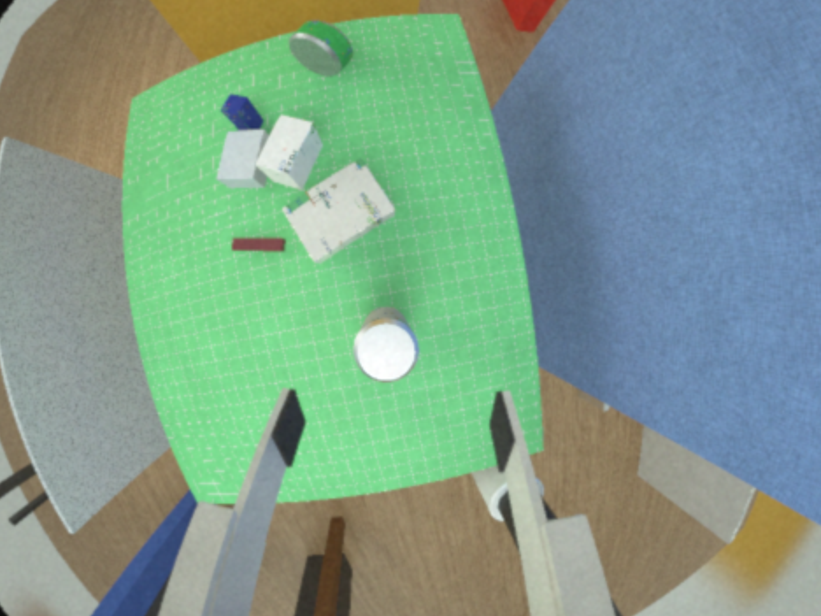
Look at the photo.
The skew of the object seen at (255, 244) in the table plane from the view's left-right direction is 3°.
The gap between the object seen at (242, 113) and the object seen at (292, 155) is 55 millimetres.
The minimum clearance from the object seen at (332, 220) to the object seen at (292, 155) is 17 millimetres.
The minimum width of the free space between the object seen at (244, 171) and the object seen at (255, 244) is 66 millimetres.
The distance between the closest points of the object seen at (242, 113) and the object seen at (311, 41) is 94 millimetres.
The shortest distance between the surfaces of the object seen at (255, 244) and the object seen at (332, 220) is 20 millimetres.
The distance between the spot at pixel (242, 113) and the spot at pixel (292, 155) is 101 millimetres.
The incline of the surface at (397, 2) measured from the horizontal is 90°.
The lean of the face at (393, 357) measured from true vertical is 90°.
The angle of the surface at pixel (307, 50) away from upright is 0°.
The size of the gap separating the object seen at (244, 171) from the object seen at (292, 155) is 10 millimetres.
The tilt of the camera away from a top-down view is 6°.
